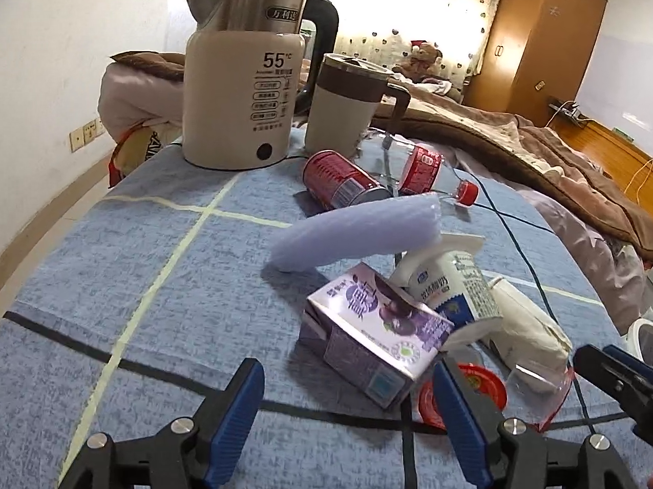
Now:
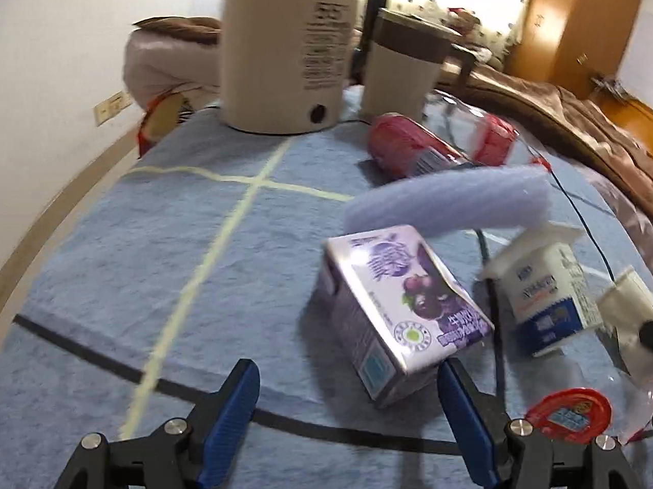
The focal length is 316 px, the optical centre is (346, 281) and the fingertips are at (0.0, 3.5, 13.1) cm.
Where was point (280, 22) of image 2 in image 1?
[232, 71]
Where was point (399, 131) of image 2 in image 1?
[327, 165]
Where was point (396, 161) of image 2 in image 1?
[324, 191]
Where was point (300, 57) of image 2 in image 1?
[250, 101]
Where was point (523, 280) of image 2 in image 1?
[421, 283]
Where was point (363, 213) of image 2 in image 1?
[286, 240]
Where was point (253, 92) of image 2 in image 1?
[209, 132]
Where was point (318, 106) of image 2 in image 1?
[264, 145]
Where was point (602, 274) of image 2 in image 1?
[528, 283]
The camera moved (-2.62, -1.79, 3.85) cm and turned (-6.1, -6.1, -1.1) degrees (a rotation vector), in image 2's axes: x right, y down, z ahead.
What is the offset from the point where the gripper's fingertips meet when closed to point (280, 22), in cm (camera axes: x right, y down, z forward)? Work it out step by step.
In image 1: (232, 71)
Lens distortion: too large to triangulate
Depth by eye ≈ 19.0 cm
Right of the camera ≈ -5.4 cm
Down from the camera ≈ -21.3 cm
Offset = (right, down, depth) - fingertips = (-5.4, -21.3, 19.0) - (0.0, 3.5, 13.1) = (-5.4, -24.8, 5.9) cm
Is that point where the fingertips would close? no
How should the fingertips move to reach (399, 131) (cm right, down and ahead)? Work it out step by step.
In image 1: (327, 165)
Lens distortion: too large to triangulate
Depth by eye ≈ 21.7 cm
Right of the camera ≈ 4.0 cm
Down from the camera ≈ -11.4 cm
Offset = (right, down, depth) - fingertips = (4.0, -11.4, 21.7) - (0.0, 3.5, 13.1) = (4.0, -14.9, 8.6) cm
Is that point where the fingertips would close? no
